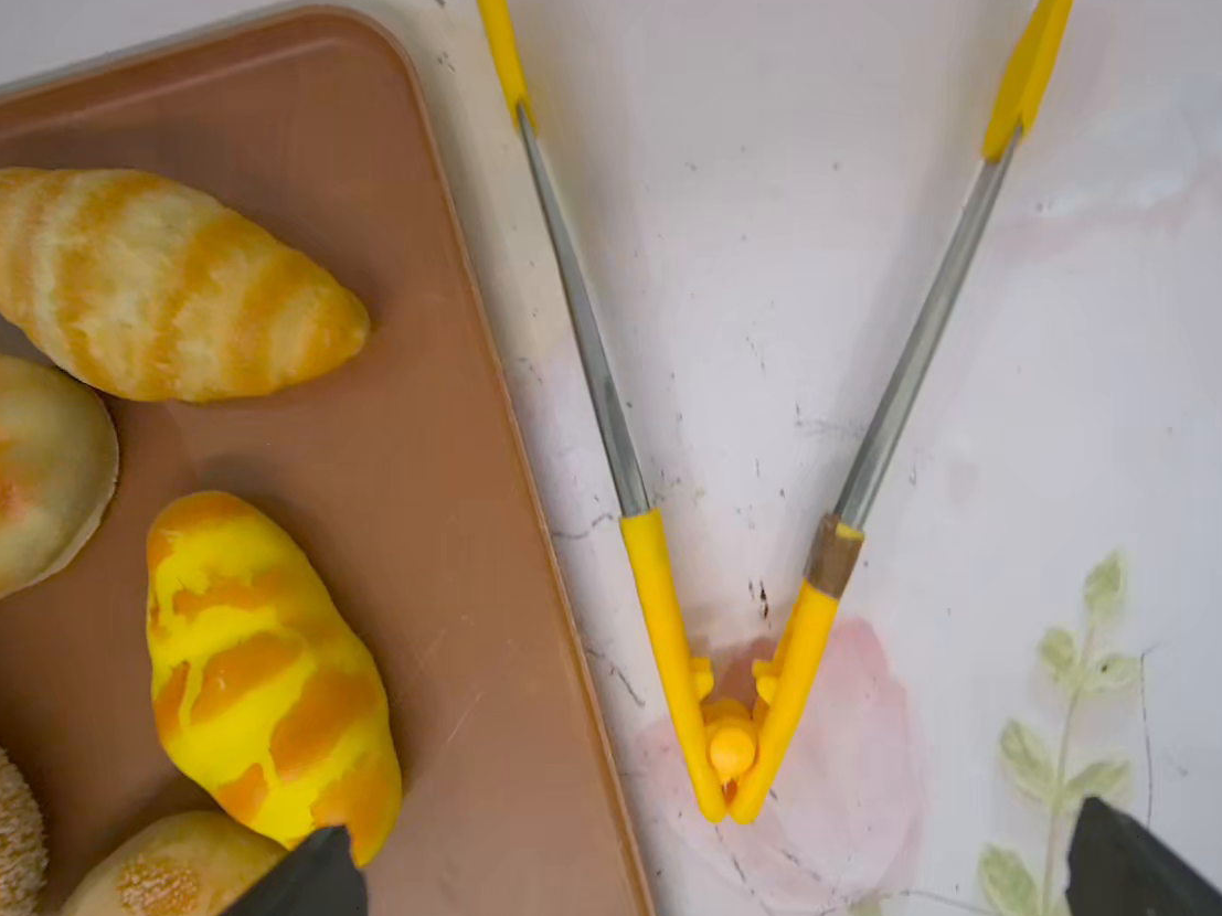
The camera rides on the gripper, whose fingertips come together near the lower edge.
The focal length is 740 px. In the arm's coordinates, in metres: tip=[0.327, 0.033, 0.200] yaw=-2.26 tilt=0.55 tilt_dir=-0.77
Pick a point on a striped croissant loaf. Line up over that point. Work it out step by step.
Striped croissant loaf: at (151, 290)
Where the gripper would land: (691, 640)
Error right in the picture ≈ -0.168 m
Error up in the picture ≈ 0.103 m
Picture right, in the arm's axes = (cos(yaw), sin(yaw)) = (cos(-2.26), sin(-2.26)) = (-0.636, -0.772)
Picture up, in the arm's axes = (-sin(yaw), cos(yaw)) = (0.772, -0.636)
Move = error right × picture right + error up × picture up = -0.168 × (-0.636, -0.772) + 0.103 × (0.772, -0.636) = (0.186, 0.064) m
New position = tip + move = (0.327, 0.033) + (0.186, 0.064) = (0.513, 0.097) m
Distance to move = √(0.186² + 0.064²) = 0.197 m
Lined up already (within 0.02 m)? 0.197 ≥ 0.02, so no
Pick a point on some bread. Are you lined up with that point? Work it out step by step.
Bread: at (269, 690)
Where the gripper would land: (691, 640)
Error right in the picture ≈ -0.134 m
Error up in the picture ≈ -0.012 m
Picture right, in the arm's axes = (cos(yaw), sin(yaw)) = (cos(-2.26), sin(-2.26)) = (-0.636, -0.772)
Picture up, in the arm's axes = (-sin(yaw), cos(yaw)) = (0.772, -0.636)
Move = error right × picture right + error up × picture up = -0.134 × (-0.636, -0.772) + (-0.012) × (0.772, -0.636) = (0.076, 0.111) m
New position = tip + move = (0.327, 0.033) + (0.076, 0.111) = (0.403, 0.144) m
Distance to move = √(0.076² + 0.111²) = 0.135 m
Lined up (within 0.02 m)? 0.135 ≥ 0.02, so no
